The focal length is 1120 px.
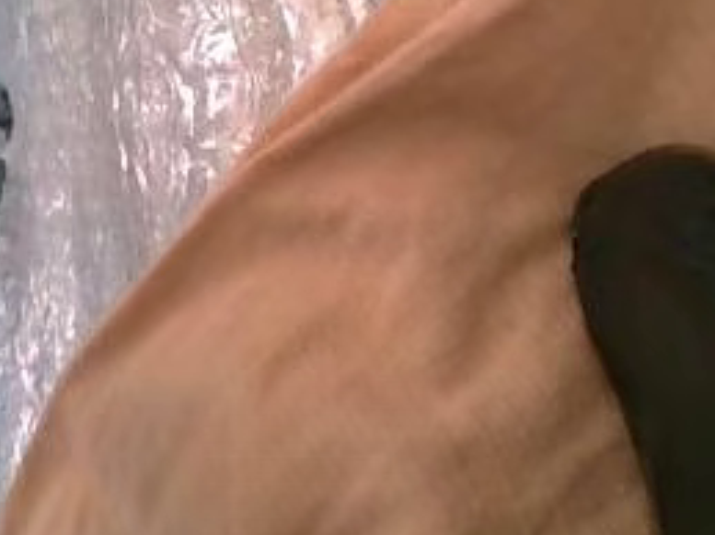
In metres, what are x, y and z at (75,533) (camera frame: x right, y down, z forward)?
(-0.028, 0.027, 0.113)

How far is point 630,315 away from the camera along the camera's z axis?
94 millimetres

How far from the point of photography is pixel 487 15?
0.10m

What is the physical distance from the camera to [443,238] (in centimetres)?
9.2

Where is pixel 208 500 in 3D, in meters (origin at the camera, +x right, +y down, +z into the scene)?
(-0.012, 0.019, 0.092)

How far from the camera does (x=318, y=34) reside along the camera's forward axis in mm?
135

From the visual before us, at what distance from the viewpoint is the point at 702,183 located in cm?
9.0

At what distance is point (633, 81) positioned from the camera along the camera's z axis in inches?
4.03

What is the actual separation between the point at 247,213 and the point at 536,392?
3.0 cm

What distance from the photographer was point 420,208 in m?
0.09

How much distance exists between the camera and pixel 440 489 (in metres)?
0.09

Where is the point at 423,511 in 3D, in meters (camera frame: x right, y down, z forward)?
(0.005, 0.018, 0.087)

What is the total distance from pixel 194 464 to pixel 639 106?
0.05 m

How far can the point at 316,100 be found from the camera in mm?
100
